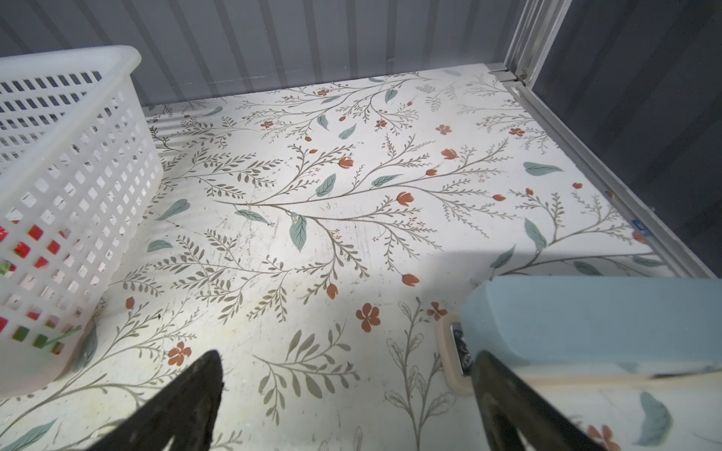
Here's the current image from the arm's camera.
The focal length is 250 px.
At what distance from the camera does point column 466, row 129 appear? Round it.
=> It's roughly 28 centimetres from the lens.
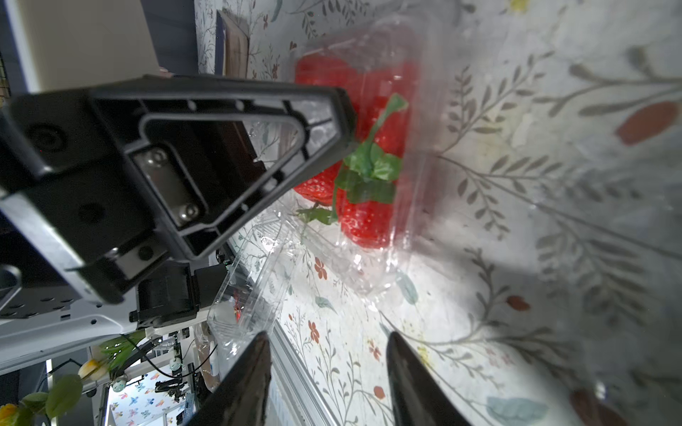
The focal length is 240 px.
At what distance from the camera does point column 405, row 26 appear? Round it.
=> It's roughly 11 centimetres from the lens.
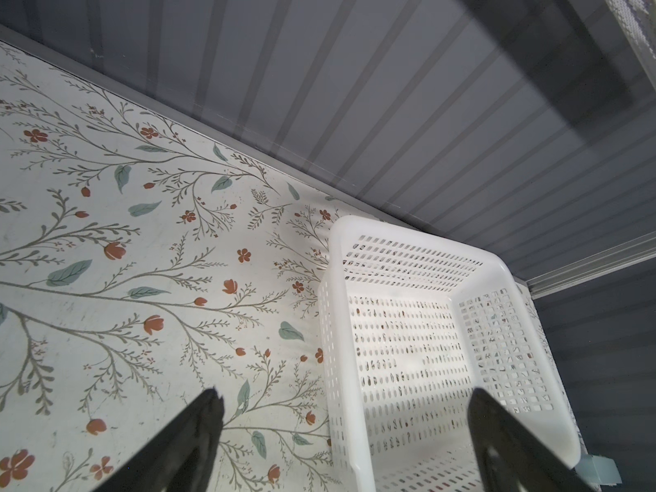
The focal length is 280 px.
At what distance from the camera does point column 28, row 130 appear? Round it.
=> It's roughly 27 centimetres from the lens.
